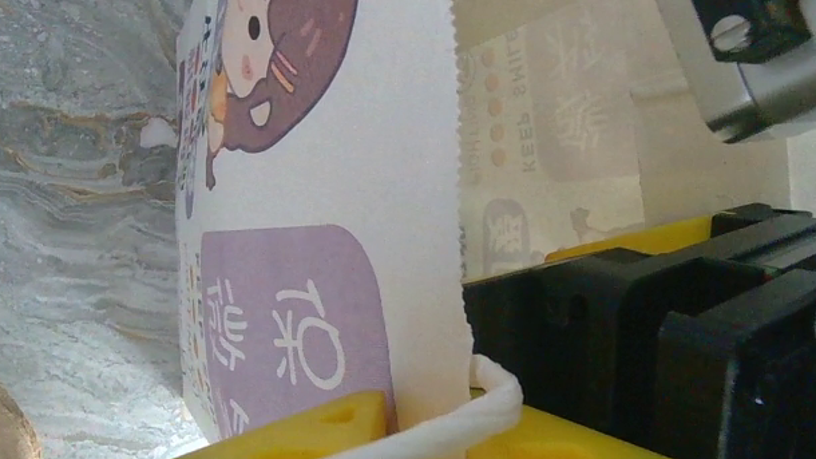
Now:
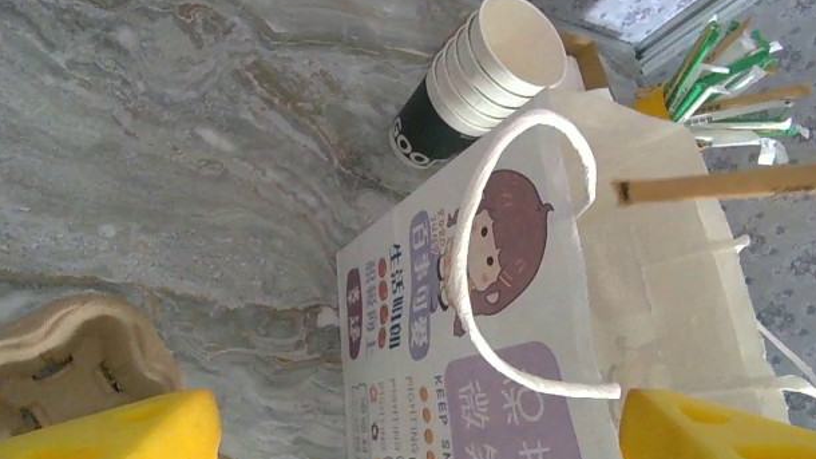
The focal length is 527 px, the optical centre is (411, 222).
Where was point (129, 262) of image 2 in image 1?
out of view
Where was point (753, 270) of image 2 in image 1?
hidden
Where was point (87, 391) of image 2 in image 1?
out of view
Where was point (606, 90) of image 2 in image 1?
out of view
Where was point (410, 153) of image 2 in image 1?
out of view
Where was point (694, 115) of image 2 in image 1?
out of view
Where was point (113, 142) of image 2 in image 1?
out of view
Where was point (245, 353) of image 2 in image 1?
[11, 179]
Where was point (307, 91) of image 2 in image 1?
out of view
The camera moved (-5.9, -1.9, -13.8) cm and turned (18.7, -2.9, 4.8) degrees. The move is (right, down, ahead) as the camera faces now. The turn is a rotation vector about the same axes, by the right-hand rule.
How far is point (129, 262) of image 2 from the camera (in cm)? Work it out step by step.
Match in image 1: out of view, so can't triangulate
Depth by eye ≈ 38.0 cm
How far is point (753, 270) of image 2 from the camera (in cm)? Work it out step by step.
Match in image 1: hidden, so can't triangulate
Depth by eye ≈ 77.3 cm
